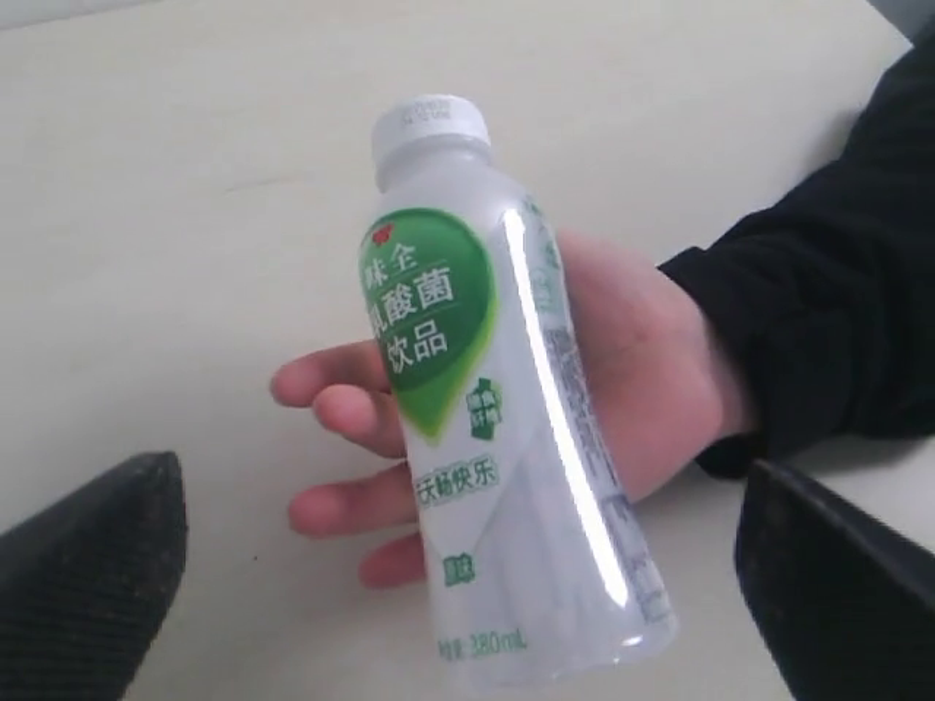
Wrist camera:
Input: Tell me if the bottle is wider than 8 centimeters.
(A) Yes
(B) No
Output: B
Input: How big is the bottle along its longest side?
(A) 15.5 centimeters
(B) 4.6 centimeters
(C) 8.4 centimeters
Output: A
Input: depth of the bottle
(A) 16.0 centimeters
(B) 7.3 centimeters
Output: A
